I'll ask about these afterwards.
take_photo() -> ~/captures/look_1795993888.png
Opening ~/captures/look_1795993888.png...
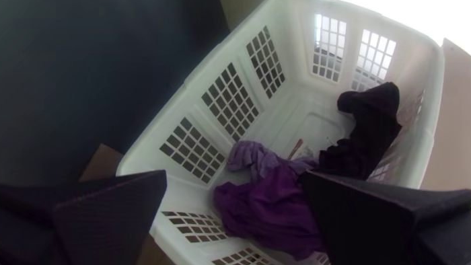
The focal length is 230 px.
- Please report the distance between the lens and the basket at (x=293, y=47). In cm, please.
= 56.8
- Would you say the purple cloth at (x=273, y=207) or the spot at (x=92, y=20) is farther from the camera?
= spot at (x=92, y=20)
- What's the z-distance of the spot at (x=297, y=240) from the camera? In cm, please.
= 41.3
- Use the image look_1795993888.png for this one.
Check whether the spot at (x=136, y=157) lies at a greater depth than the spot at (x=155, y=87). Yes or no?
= No.
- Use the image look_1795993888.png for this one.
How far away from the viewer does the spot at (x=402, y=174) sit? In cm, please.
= 25.7
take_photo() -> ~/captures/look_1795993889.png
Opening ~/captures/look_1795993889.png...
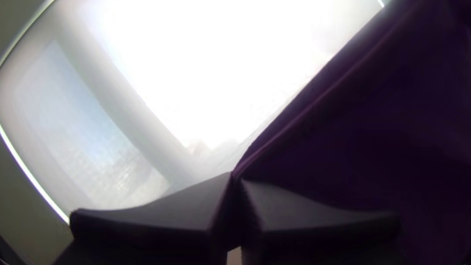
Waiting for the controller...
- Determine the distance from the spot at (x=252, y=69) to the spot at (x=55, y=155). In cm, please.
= 88.9
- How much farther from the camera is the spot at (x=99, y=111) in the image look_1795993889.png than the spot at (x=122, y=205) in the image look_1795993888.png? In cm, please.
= 70.0
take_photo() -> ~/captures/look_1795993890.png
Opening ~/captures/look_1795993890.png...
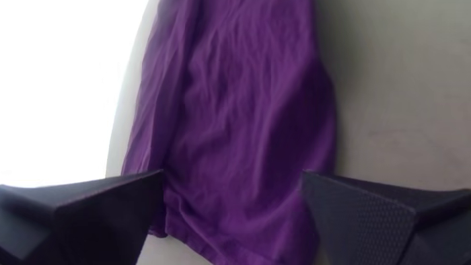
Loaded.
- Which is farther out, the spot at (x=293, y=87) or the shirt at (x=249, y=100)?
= shirt at (x=249, y=100)
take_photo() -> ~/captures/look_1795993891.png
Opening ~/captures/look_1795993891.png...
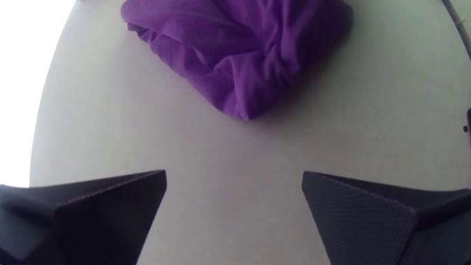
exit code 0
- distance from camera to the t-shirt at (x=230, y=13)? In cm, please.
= 20.9
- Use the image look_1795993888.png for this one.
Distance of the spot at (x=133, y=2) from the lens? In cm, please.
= 70.1
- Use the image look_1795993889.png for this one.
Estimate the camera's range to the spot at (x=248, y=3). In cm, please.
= 81.8
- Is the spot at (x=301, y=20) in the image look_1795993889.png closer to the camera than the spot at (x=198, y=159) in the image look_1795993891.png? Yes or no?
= No.
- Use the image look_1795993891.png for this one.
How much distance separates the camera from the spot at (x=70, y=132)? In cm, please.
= 31.8
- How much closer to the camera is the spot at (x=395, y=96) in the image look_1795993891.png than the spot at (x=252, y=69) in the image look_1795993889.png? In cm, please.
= 66.7
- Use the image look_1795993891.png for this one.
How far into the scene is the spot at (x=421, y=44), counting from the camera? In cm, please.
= 18.3
